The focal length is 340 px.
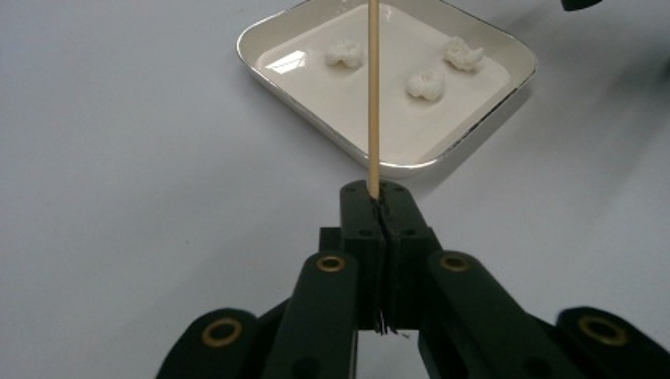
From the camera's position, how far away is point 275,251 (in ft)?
0.509

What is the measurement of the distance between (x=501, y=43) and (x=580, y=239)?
0.141m

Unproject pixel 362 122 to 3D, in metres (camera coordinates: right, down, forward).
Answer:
(0.016, -0.039, 0.201)

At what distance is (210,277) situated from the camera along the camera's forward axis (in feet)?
0.484

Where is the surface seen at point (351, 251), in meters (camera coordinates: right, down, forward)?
(0.003, 0.013, 0.074)

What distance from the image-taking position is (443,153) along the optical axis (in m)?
0.168

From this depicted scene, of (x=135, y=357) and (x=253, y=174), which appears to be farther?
(x=253, y=174)

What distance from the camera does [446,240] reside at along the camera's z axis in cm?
16.2

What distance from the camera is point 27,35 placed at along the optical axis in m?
0.237

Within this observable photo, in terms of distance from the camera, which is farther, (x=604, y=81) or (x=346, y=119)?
(x=604, y=81)

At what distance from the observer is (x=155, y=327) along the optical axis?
135mm

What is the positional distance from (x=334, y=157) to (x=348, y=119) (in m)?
0.028

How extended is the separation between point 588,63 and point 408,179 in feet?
0.589

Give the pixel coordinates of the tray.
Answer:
(441, 149)

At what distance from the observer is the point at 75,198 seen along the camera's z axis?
16.6 centimetres

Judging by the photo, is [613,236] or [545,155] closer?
[613,236]

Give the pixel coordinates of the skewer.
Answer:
(373, 87)

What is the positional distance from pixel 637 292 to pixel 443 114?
0.417ft

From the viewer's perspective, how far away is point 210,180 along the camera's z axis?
17.5 cm
